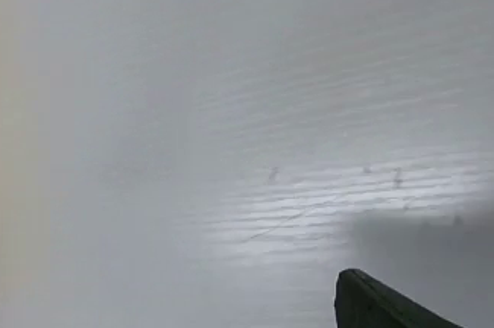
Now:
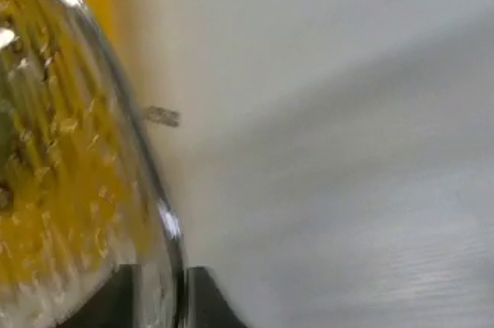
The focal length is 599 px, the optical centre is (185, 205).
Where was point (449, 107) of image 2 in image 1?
[198, 199]
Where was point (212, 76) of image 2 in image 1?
[6, 118]
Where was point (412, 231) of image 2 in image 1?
[166, 318]
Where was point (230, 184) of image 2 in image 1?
[23, 236]
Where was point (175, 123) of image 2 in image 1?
out of view
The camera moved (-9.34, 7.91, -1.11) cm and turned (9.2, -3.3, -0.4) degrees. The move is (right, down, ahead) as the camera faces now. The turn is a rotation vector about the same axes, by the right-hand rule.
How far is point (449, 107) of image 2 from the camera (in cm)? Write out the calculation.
Same point in image 1: (198, 199)
Lens distortion: small
Corrected for the turn = (198, 199) rotated by (-9.2, 3.3, 0.4) degrees = (233, 296)
Shift in x = 233 - 449 = -216 px
Pixels from centre = 233 - 185 = 48 px
Depth = (focal length * move right - pixels from centre * move ahead) / shift = (599 * (-9.34) - 48 * (-1.11)) / (-216) = (-5594.66 - (-53.28)) / (-216) = -5541.38 / (-216) = 25.7 cm
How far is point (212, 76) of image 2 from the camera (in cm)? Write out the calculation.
Same point in image 1: (6, 118)
Lens distortion: small
Corrected for the turn = (6, 118) rotated by (-9.2, 3.3, 0.4) degrees = (45, 214)
Shift in x = 45 - 212 = -167 px
Pixels from centre = 45 - 185 = -140 px
Depth = (focal length * move right - pixels from centre * move ahead) / shift = (599 * (-9.34) - (-140) * (-1.11)) / (-167) = (-5594.66 - 155.4) / (-167) = -5750.06 / (-167) = 34.4 cm
